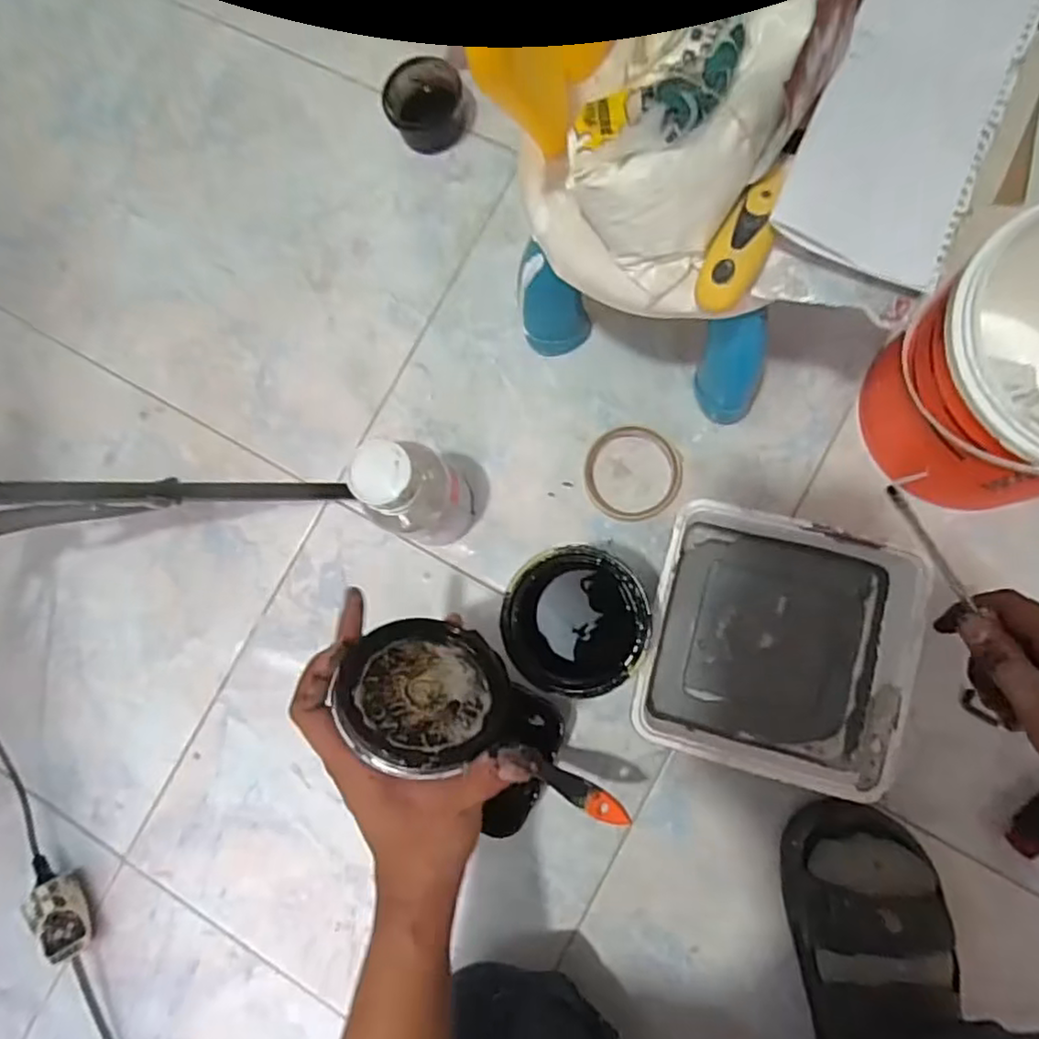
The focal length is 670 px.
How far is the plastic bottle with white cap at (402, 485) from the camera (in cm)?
54.7
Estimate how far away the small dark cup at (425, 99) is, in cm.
66.3
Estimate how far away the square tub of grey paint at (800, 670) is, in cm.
54.6
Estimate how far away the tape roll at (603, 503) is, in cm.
59.9
